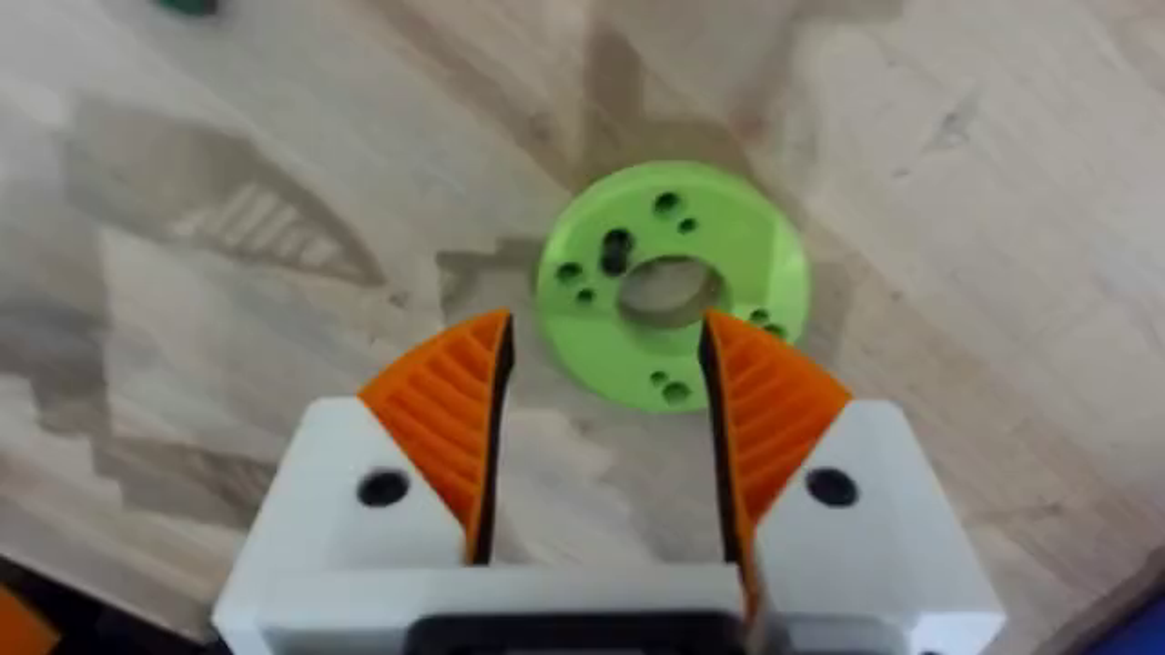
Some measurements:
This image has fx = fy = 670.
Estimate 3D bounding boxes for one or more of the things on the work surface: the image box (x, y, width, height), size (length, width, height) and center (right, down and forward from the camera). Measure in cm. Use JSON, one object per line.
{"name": "green round plastic disc", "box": [537, 162, 273, 251], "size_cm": [8.6, 8.3, 2.1], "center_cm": [2.7, -1.5, 22.4]}

